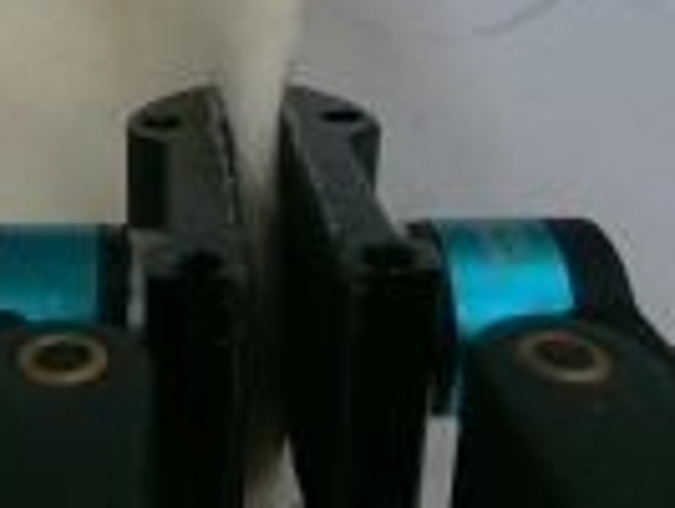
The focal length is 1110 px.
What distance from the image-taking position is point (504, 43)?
171 millimetres

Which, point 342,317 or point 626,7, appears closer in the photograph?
point 342,317

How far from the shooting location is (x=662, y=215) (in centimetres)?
16.1

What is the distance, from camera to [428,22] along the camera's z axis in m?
0.172

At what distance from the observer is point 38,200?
153 millimetres

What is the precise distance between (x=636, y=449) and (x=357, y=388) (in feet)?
0.069

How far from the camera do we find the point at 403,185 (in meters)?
0.162

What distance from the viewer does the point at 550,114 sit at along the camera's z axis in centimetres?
16.7

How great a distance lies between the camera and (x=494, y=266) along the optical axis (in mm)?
85

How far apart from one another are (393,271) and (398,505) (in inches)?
0.68

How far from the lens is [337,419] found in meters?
0.083

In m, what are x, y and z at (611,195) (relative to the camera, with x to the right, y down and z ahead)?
(0.037, -0.009, 0.162)

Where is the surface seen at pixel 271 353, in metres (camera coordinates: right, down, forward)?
(-0.006, 0.009, 0.100)

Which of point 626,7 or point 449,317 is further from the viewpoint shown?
point 626,7

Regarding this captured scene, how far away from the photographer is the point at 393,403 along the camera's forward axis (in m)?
0.082

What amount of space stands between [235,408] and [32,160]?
0.285ft

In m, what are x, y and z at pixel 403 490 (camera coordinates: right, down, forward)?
(0.004, 0.017, 0.084)

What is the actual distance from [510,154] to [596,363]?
3.62 inches
